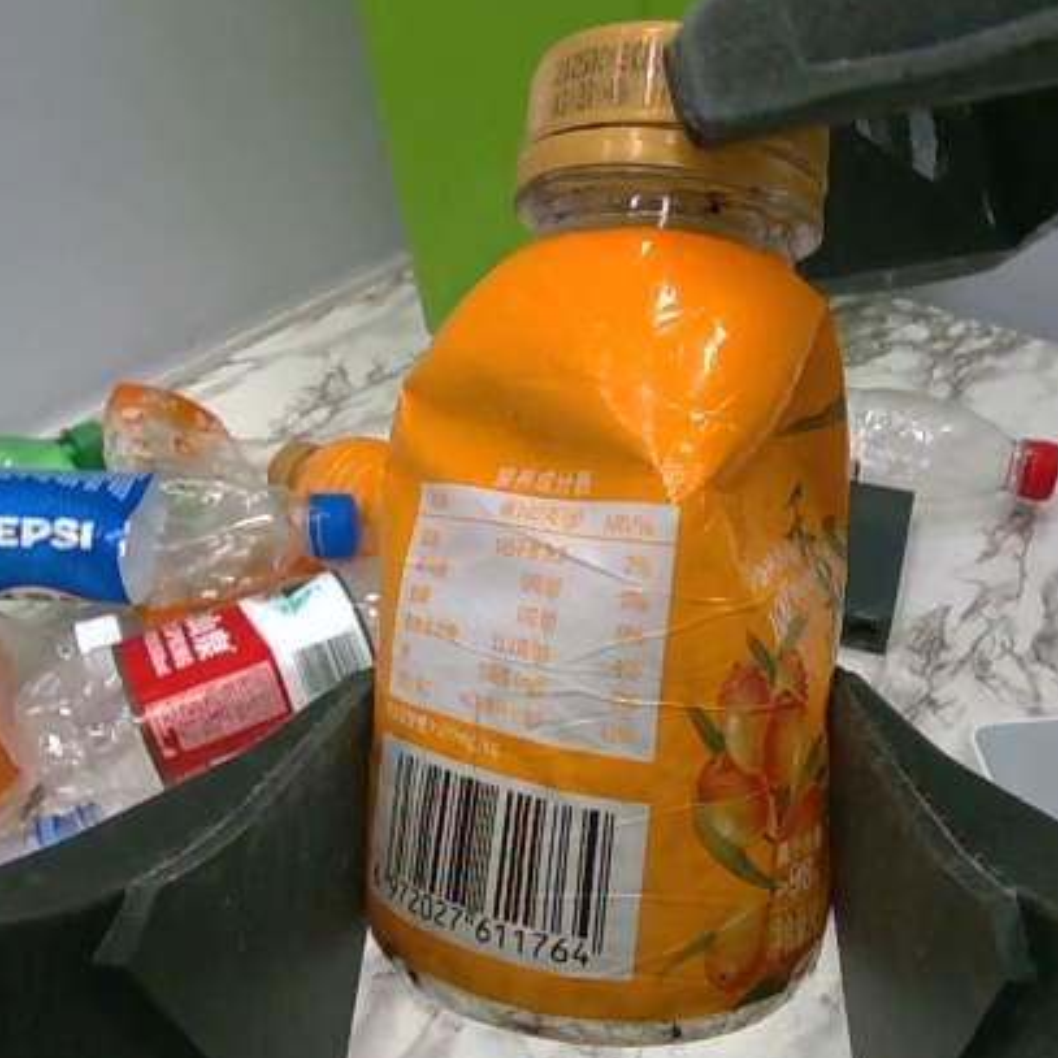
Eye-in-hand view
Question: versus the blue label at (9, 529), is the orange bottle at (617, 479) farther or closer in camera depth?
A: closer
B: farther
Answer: A

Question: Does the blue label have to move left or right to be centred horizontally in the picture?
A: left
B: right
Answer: B

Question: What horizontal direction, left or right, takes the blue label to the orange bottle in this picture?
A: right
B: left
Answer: A

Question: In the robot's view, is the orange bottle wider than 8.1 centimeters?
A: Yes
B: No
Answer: B

